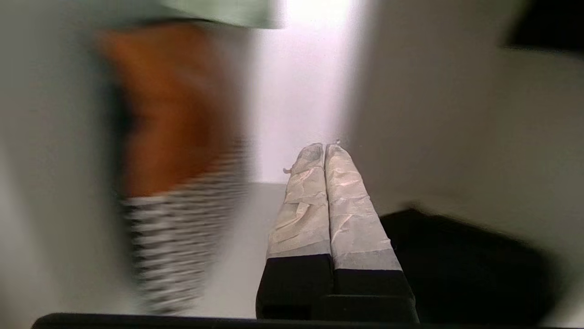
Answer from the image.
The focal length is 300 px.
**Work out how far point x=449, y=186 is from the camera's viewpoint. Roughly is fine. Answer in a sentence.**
The camera sees point x=449, y=186 at a depth of 77 centimeters.

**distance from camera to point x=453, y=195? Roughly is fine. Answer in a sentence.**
Measured from the camera, point x=453, y=195 is 78 centimeters away.

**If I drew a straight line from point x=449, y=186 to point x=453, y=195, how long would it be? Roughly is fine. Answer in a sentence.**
The distance from point x=449, y=186 to point x=453, y=195 is 4 centimeters.

